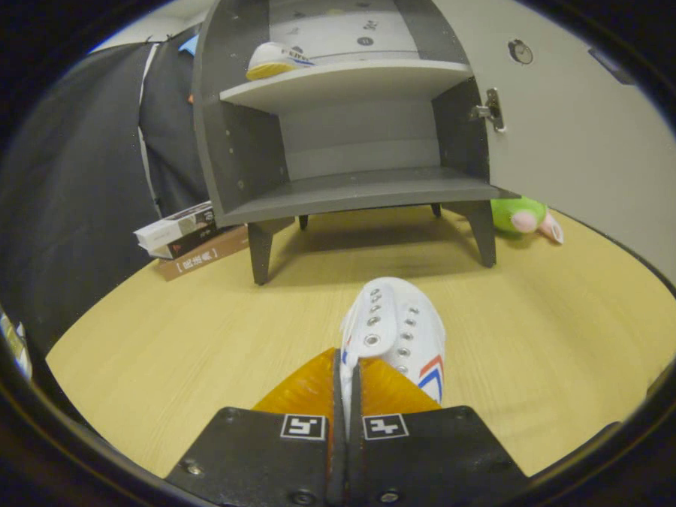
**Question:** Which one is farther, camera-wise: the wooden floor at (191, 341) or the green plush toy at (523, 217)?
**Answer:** The green plush toy

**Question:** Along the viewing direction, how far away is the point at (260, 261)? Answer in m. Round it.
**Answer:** 0.35 meters

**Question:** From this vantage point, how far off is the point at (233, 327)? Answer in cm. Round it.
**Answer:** 27 centimeters

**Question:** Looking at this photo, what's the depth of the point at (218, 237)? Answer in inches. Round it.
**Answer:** 20 inches

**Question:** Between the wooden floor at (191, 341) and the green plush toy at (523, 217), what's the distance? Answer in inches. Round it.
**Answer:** 21 inches

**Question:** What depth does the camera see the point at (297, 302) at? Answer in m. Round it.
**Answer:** 0.31 meters

